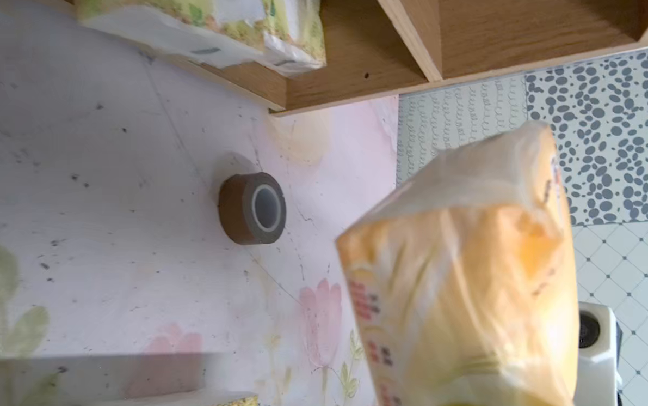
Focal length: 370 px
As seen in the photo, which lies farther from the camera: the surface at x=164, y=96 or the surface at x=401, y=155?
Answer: the surface at x=401, y=155
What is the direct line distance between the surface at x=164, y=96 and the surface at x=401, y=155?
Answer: 621 millimeters
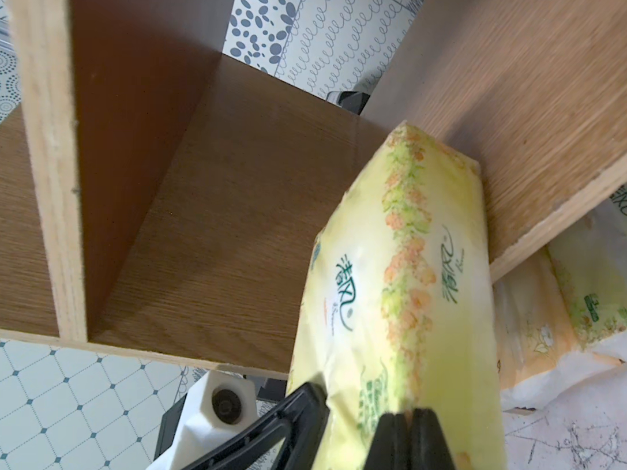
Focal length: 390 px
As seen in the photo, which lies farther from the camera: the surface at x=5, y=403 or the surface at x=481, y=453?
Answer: the surface at x=5, y=403
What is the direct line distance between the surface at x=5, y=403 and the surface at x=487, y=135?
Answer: 699 millimeters
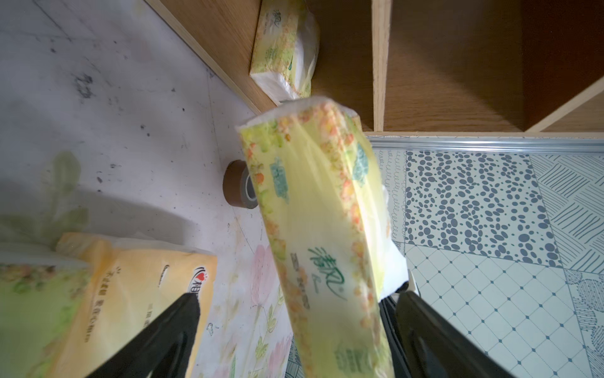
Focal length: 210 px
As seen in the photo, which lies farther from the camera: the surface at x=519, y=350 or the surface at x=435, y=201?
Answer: the surface at x=435, y=201
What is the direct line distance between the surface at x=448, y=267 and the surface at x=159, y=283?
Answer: 674 millimeters
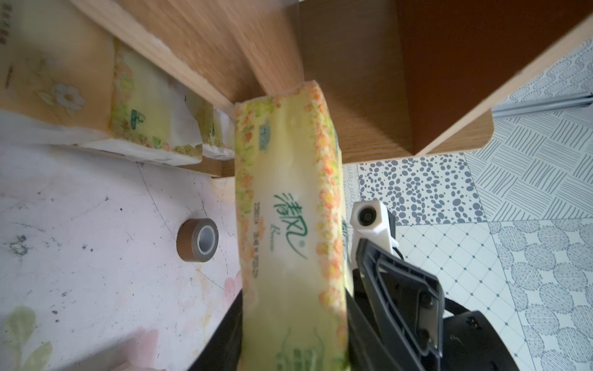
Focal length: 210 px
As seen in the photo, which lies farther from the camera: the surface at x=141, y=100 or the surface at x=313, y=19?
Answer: the surface at x=313, y=19
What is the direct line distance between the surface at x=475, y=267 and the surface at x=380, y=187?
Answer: 322 millimeters
